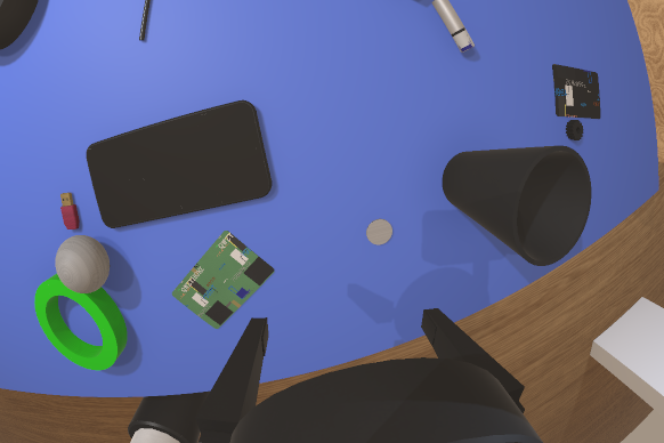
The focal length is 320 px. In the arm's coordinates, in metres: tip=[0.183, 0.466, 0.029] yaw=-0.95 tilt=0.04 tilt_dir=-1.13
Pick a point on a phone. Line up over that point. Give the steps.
Phone: pixel (180, 166)
Spot straight below the gripper: (324, 240)
Offset right in the image ≈ -0.112 m
Offset up in the image ≈ 0.065 m
Image right, in the arm's axes = (cos(yaw), sin(yaw)) = (cos(-0.95), sin(-0.95)) = (0.582, -0.813)
Image up, in the arm's axes = (-sin(yaw), cos(yaw)) = (0.813, 0.582)
Move = offset right · image right + offset up · image up = -0.112 · (0.582, -0.813) + 0.065 · (0.813, 0.582) = (-0.012, 0.129) m
Goal = tip + move = (0.183, 0.466) + (-0.012, 0.129) = (0.171, 0.595) m
Distance to move = √((-0.012)² + 0.129²) = 0.130 m
Lined up already (within 0.02 m)? 0.130 ≥ 0.02, so no
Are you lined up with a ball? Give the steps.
Ball: pixel (82, 264)
Spot straight below the gripper: (324, 240)
Offset right in the image ≈ -0.197 m
Offset up in the image ≈ -0.008 m
Image right, in the arm's axes = (cos(yaw), sin(yaw)) = (cos(-0.95), sin(-0.95)) = (0.582, -0.813)
Image up, in the arm's axes = (-sin(yaw), cos(yaw)) = (0.813, 0.582)
Move = offset right · image right + offset up · image up = -0.197 · (0.582, -0.813) + (-0.008) · (0.813, 0.582) = (-0.121, 0.156) m
Goal = tip + move = (0.183, 0.466) + (-0.121, 0.156) = (0.062, 0.622) m
Distance to move = √((-0.121)² + 0.156²) = 0.197 m
Lined up (within 0.02 m)? 0.197 ≥ 0.02, so no
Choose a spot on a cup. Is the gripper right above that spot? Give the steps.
Cup: pixel (541, 202)
Spot straight below the gripper: (324, 240)
Offset right in the image ≈ 0.154 m
Offset up in the image ≈ 0.040 m
Image right, in the arm's axes = (cos(yaw), sin(yaw)) = (cos(-0.95), sin(-0.95)) = (0.582, -0.813)
Image up, in the arm's axes = (-sin(yaw), cos(yaw)) = (0.813, 0.582)
Move = offset right · image right + offset up · image up = 0.154 · (0.582, -0.813) + 0.040 · (0.813, 0.582) = (0.122, -0.102) m
Goal = tip + move = (0.183, 0.466) + (0.122, -0.102) = (0.305, 0.364) m
Distance to move = √(0.122² + (-0.102)²) = 0.159 m
Lined up (within 0.02 m)? 0.159 ≥ 0.02, so no
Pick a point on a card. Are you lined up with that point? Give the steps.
Card: pixel (223, 280)
Spot straight below the gripper: (324, 240)
Offset right in the image ≈ -0.087 m
Offset up in the image ≈ -0.034 m
Image right, in the arm's axes = (cos(yaw), sin(yaw)) = (cos(-0.95), sin(-0.95)) = (0.582, -0.813)
Image up, in the arm's axes = (-sin(yaw), cos(yaw)) = (0.813, 0.582)
Move = offset right · image right + offset up · image up = -0.087 · (0.582, -0.813) + (-0.034) · (0.813, 0.582) = (-0.078, 0.051) m
Goal = tip + move = (0.183, 0.466) + (-0.078, 0.051) = (0.105, 0.517) m
Distance to move = √((-0.078)² + 0.051²) = 0.093 m
Lined up (within 0.02 m)? 0.093 ≥ 0.02, so no
